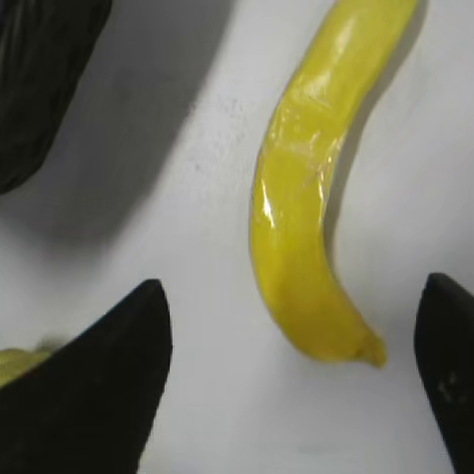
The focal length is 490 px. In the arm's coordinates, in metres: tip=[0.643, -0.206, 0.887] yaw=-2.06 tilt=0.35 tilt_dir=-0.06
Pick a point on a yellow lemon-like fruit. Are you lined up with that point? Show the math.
Yellow lemon-like fruit: at (3, 369)
Spot straight below the gripper: (320, 257)
Offset right in the picture ~ -0.135 m
Offset up in the picture ~ -0.050 m
Picture right, in the arm's axes = (cos(yaw), sin(yaw)) = (cos(-2.06), sin(-2.06)) = (-0.470, -0.883)
Picture up, in the arm's axes = (-sin(yaw), cos(yaw)) = (0.883, -0.470)
Move = offset right * picture right + offset up * picture up = -0.135 * (-0.470, -0.883) + (-0.050) * (0.883, -0.470) = (0.019, 0.143) m
New position = tip + move = (0.643, -0.206) + (0.019, 0.143) = (0.662, -0.063) m
Distance to move = sqrt(0.019**2 + 0.143**2) = 0.144 m
Lined up (within 0.02 m)? 0.144 >= 0.02, so no
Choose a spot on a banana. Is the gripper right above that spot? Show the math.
Banana: at (297, 216)
Spot straight below the gripper: (320, 257)
Offset right in the picture ~ -0.009 m
Offset up in the picture ~ 0.017 m
Picture right, in the arm's axes = (cos(yaw), sin(yaw)) = (cos(-2.06), sin(-2.06)) = (-0.470, -0.883)
Picture up, in the arm's axes = (-sin(yaw), cos(yaw)) = (0.883, -0.470)
Move = offset right * picture right + offset up * picture up = -0.009 * (-0.470, -0.883) + 0.017 * (0.883, -0.470) = (0.019, 0.000) m
New position = tip + move = (0.643, -0.206) + (0.019, 0.000) = (0.662, -0.206) m
Distance to move = sqrt(0.019**2 + 0.000**2) = 0.019 m
Lined up (within 0.02 m)? 0.019 < 0.02, so yes
